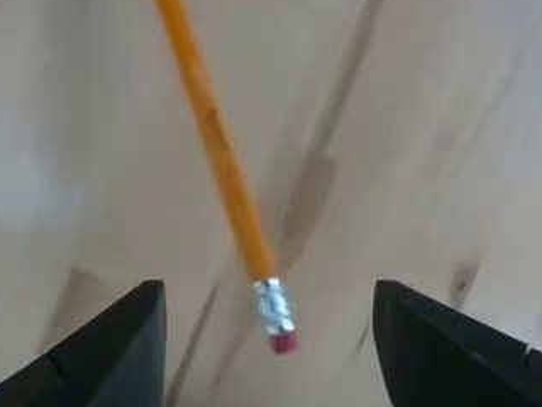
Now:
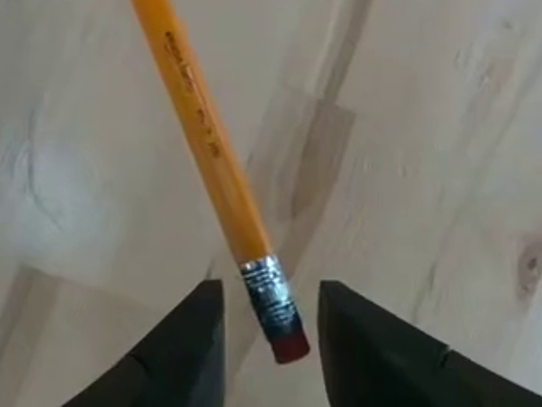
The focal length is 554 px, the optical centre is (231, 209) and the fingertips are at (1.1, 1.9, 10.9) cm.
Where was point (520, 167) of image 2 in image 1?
[459, 210]
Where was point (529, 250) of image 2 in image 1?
[459, 275]
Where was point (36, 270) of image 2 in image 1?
[85, 275]
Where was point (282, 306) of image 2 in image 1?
[281, 316]
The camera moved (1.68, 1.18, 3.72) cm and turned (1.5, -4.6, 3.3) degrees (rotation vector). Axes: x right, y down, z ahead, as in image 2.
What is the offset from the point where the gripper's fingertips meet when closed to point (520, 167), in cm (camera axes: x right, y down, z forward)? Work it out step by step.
Match in image 1: (459, 210)
Lens distortion: small
Without the rotation = (459, 210) rotated by (-1.5, 4.6, -3.3) degrees = (513, 210)
Disparity in y = 210 - 167 = 43 px
Pixels from centre = 210 - 209 = 1 px
Depth = (focal length * move down - pixels from centre * move ahead) / disparity = (554 * 1.18 - 1 * 3.72) / 43 = (653.72 - 3.72) / 43 = 650 / 43 = 15.1 cm
Right of the camera = (x - centre x) * depth / focal length = (520 - 231) * 15.1 / 554 = 7.9 cm
Down from the camera = (y - centre y) * depth / focal length = (167 - 209) * 15.1 / 554 = -1.1 cm
Offset = (right, down, depth) - fingertips = (7.9, -1.1, 15.1) - (1.1, 1.9, 10.9) = (6.8, -3.0, 4.2) cm
Would closing now pinch that exact spot? no
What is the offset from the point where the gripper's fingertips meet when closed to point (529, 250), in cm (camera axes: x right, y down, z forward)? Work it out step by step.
Match in image 1: (459, 275)
Lens distortion: small
Without the rotation = (459, 275) rotated by (-1.5, 4.6, -3.3) degrees = (518, 277)
Disparity in y = 277 - 250 = 27 px
Pixels from centre = 277 - 209 = 68 px
Depth = (focal length * move down - pixels from centre * move ahead) / disparity = (554 * 1.18 - 68 * 3.72) / 27 = (653.72 - 252.96) / 27 = 400.76 / 27 = 14.8 cm
Right of the camera = (x - centre x) * depth / focal length = (529 - 231) * 14.8 / 554 = 8.0 cm
Down from the camera = (y - centre y) * depth / focal length = (250 - 209) * 14.8 / 554 = 1.1 cm
Offset = (right, down, depth) - fingertips = (8.0, 1.1, 14.8) - (1.1, 1.9, 10.9) = (6.9, -0.8, 3.9) cm
Would closing now pinch that exact spot? no
